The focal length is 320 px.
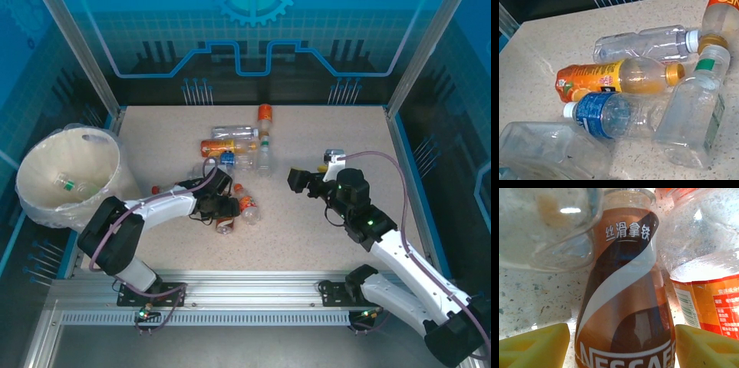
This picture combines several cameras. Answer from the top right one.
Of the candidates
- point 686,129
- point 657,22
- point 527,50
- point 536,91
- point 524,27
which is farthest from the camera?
point 524,27

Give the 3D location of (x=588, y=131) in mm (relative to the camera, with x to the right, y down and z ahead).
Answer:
(-40, 55, 433)

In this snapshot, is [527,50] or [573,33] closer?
[573,33]

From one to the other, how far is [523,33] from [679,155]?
0.629 meters

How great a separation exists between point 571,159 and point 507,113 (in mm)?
311

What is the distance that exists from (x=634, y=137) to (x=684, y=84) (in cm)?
9.2

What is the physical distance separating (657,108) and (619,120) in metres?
0.051

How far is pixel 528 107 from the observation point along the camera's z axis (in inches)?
24.13

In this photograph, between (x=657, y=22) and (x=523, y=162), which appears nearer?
(x=523, y=162)

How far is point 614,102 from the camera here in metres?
0.417

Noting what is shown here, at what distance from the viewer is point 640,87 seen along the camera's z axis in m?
0.439

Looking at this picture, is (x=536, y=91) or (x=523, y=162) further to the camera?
(x=536, y=91)

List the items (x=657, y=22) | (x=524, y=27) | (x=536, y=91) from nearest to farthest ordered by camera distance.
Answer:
(x=657, y=22) → (x=536, y=91) → (x=524, y=27)

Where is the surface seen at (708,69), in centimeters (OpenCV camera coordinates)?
(11.2, -2.5, 38.9)

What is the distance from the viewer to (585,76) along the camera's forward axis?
1.582 ft

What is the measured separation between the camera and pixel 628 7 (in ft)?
2.224

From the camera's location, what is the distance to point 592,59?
613 millimetres

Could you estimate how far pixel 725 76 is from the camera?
0.431m

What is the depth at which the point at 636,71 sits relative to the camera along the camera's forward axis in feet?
1.455

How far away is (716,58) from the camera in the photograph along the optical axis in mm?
401

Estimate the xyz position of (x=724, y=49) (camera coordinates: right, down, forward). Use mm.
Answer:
(140, -54, 411)

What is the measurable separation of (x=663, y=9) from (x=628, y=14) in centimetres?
8.3

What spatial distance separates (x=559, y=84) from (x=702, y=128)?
252 mm
